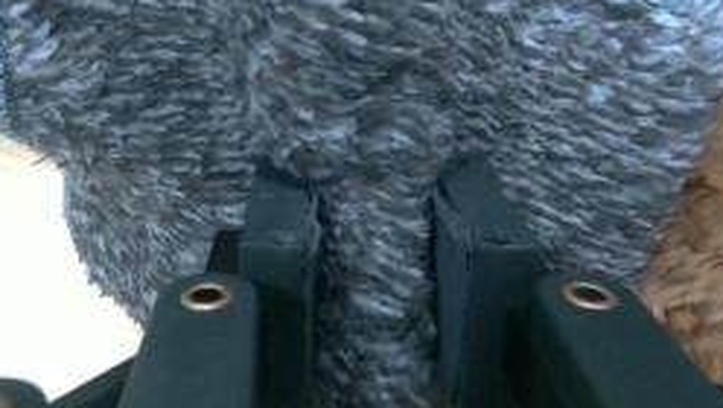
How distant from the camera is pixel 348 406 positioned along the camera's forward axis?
0.09m

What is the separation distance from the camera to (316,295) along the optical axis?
83 mm

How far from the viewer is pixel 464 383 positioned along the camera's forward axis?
0.08 metres

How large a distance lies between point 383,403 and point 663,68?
0.204ft

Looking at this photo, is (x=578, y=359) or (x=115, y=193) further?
(x=115, y=193)

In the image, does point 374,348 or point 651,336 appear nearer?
point 651,336

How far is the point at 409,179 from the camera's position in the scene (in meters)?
0.09

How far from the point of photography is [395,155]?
88 mm

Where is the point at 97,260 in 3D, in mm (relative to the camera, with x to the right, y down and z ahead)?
(-51, 11, 121)

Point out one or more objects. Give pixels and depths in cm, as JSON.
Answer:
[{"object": "grey cloth", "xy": [348, 24], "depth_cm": 8.0}]

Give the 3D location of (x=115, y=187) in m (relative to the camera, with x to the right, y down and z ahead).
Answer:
(-0.041, -0.003, 0.103)

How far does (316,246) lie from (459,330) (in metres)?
0.02

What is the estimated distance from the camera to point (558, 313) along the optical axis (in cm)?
6.9

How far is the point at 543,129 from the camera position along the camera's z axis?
0.10m

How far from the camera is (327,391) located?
0.301 ft

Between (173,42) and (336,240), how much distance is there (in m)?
0.04

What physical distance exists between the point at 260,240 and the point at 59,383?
0.14 metres
